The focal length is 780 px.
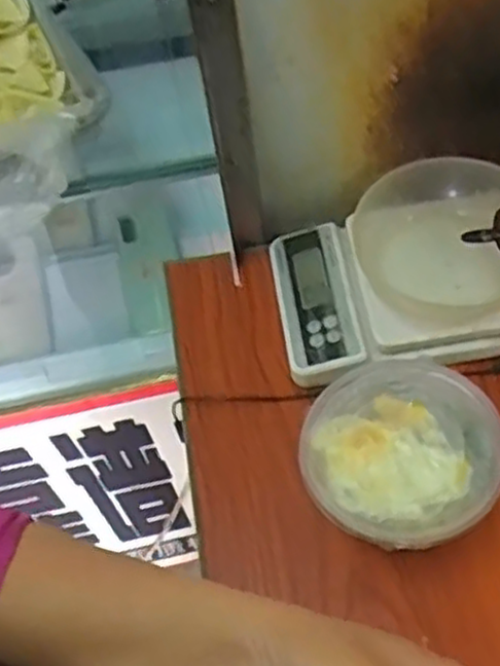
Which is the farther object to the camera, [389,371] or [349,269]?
[349,269]

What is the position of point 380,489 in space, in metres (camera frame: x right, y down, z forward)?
(0.088, 0.107, 0.516)

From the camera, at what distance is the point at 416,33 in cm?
62.5

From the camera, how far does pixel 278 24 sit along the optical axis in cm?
61.4

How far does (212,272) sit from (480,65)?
0.298 metres

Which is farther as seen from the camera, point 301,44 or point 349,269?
point 349,269

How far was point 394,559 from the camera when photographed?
0.556 m

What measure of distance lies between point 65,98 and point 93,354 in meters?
0.325

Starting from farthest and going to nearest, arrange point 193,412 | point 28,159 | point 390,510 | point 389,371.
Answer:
point 28,159
point 193,412
point 389,371
point 390,510

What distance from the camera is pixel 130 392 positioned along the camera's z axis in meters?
1.020

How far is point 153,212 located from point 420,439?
654mm

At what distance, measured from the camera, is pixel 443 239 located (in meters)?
0.676

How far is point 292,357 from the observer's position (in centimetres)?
66.1

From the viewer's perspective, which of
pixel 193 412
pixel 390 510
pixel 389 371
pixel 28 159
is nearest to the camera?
pixel 390 510

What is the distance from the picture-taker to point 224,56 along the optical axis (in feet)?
2.060

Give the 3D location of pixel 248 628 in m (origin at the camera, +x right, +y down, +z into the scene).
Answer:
(-0.001, 0.123, 0.315)

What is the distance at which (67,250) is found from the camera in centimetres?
110.3

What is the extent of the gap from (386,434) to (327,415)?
0.051m

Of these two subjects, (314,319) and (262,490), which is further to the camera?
(314,319)

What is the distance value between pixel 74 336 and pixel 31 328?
2.37 inches

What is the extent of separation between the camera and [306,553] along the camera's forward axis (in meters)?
0.570

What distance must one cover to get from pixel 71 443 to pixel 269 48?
643 millimetres

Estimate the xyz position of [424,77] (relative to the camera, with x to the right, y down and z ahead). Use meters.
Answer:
(0.143, -0.207, 0.647)
